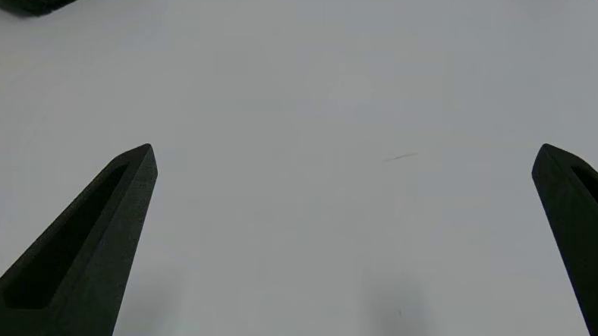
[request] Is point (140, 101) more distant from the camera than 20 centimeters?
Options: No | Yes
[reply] Yes
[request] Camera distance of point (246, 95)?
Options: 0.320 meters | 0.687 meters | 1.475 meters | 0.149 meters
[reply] 0.320 meters
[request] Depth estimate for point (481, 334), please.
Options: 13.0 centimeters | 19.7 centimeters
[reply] 19.7 centimeters
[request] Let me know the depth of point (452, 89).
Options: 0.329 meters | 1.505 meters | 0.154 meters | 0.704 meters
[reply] 0.329 meters
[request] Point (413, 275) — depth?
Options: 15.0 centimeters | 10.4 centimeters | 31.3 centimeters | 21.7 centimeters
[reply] 21.7 centimeters
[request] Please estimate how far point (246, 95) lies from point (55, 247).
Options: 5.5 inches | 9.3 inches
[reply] 9.3 inches
